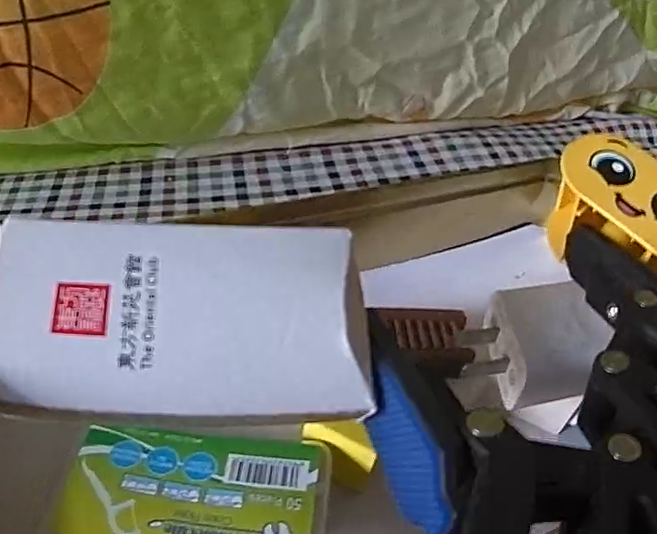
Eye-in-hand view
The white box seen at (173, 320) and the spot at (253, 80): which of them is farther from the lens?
spot at (253, 80)
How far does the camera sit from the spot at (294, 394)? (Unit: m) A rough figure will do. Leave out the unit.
0.09
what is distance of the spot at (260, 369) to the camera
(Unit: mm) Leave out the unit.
95
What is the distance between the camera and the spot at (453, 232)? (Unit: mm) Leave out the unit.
256
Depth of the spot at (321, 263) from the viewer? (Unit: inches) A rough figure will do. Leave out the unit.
4
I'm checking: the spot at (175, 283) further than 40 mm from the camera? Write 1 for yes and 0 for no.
1
